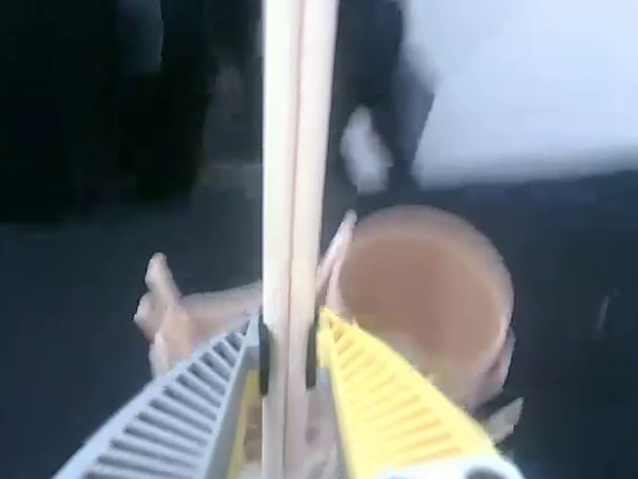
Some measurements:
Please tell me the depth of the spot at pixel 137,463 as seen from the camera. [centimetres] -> 7.8 cm.
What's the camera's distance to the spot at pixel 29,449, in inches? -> 13.2 in.
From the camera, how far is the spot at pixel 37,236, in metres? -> 0.440 m.
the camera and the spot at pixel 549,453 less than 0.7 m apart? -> Yes.
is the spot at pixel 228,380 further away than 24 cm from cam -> No.
